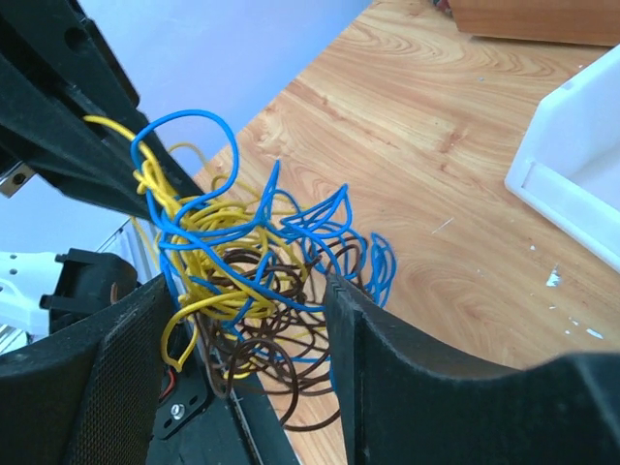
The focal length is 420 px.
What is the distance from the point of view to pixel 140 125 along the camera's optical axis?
14.8 centimetres

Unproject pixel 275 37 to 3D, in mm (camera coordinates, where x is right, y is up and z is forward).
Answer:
(-54, 305, 644)

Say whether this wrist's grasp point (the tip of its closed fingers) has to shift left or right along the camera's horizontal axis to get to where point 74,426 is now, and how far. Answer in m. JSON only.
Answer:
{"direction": "left", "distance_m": 0.019}

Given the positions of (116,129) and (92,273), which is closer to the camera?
(116,129)

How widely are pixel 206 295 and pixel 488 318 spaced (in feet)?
0.756

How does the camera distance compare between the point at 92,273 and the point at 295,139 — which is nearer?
the point at 92,273

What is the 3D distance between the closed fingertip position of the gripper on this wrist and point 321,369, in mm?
228

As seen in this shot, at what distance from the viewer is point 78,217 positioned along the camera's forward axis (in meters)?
0.648

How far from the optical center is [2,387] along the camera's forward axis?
4.8cm

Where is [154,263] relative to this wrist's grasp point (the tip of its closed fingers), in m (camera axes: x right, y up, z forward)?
(-0.200, -0.025, 0.424)

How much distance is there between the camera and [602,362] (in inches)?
1.44

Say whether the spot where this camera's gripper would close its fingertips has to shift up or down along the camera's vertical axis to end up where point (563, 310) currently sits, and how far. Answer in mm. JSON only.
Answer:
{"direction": "down", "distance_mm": 32}

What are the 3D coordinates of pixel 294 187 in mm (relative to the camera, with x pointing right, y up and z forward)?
(-19, 54, 503)

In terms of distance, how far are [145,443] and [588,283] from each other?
0.949 feet

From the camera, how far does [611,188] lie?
1.026 feet

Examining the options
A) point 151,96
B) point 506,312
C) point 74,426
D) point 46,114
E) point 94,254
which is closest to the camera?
point 74,426

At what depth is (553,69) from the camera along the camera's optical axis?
0.398 metres

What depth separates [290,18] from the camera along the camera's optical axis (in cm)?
64.0

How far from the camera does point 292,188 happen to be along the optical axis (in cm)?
50.4

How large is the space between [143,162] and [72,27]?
0.050 meters

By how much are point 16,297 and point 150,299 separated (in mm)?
296

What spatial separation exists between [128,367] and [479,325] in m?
0.272

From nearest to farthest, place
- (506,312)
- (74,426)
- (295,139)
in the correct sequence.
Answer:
(74,426), (506,312), (295,139)

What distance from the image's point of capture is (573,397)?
0.037 meters

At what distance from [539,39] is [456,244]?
22.2 centimetres

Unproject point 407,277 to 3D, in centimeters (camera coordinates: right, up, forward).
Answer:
(8.1, -3.8, 36.0)

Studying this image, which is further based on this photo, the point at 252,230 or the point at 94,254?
the point at 94,254
